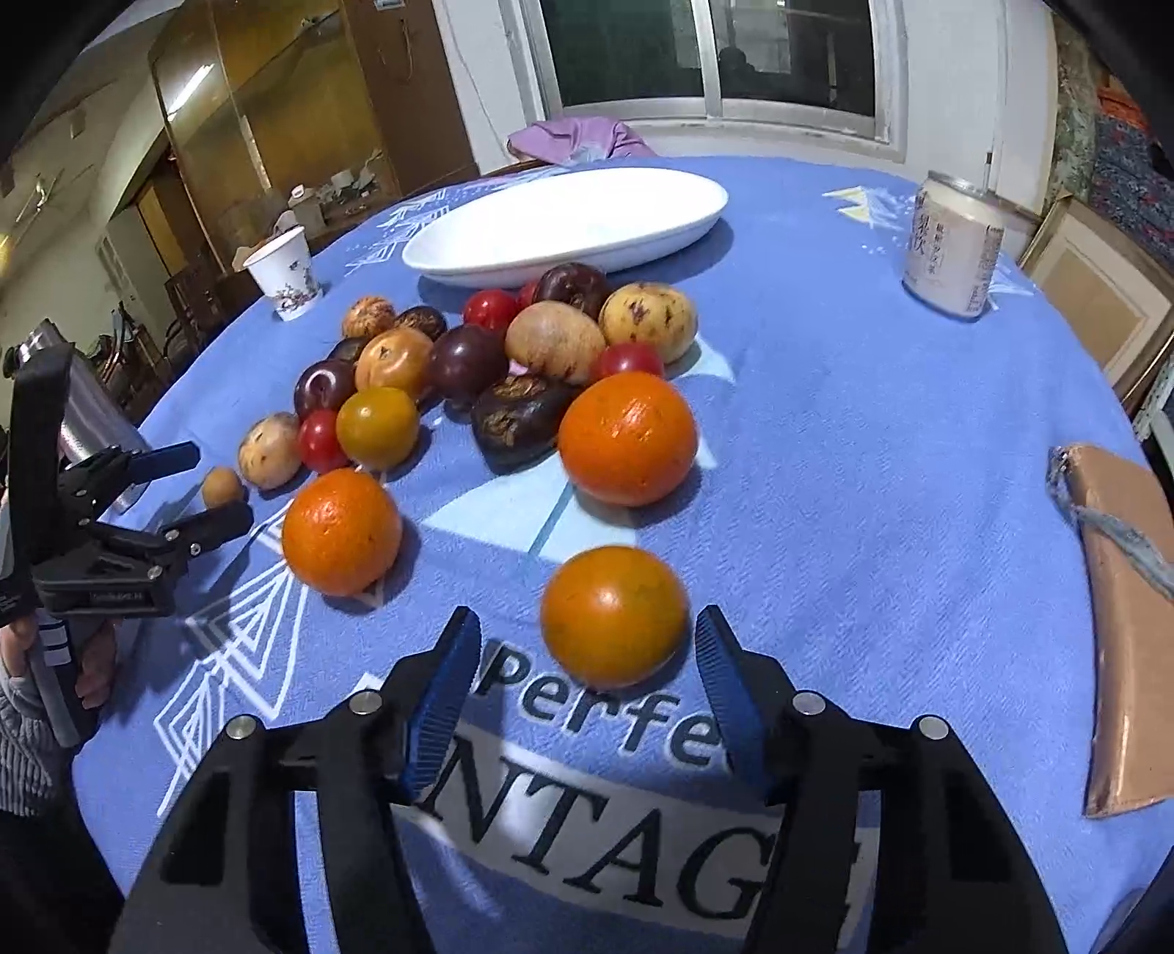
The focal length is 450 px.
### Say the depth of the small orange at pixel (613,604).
about 4.0 in

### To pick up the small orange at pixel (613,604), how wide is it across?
about 1.4 in

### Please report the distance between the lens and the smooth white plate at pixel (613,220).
about 13.0 in

